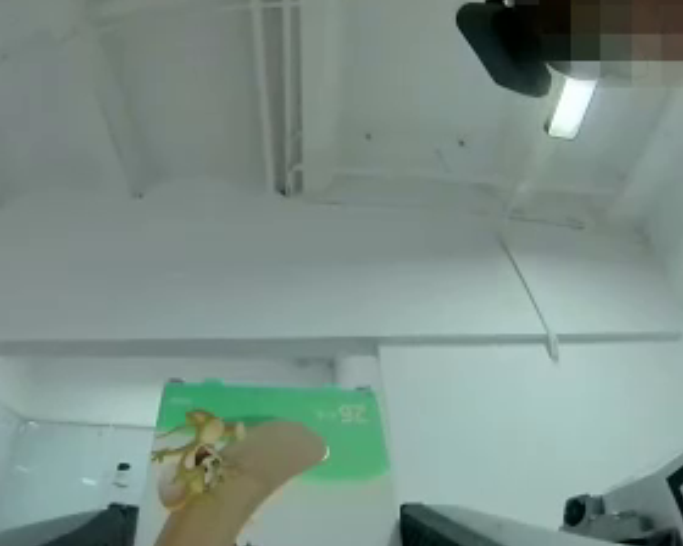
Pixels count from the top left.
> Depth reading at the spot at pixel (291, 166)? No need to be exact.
3.0 metres
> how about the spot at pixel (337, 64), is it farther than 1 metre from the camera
yes
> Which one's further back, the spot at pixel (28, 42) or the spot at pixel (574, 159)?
the spot at pixel (574, 159)
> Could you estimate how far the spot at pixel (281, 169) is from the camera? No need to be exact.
3.0 metres
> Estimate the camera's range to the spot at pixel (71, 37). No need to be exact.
2.1 metres
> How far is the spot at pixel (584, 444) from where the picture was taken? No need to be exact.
2.0 metres
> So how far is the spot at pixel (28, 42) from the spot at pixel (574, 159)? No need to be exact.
4.5 metres
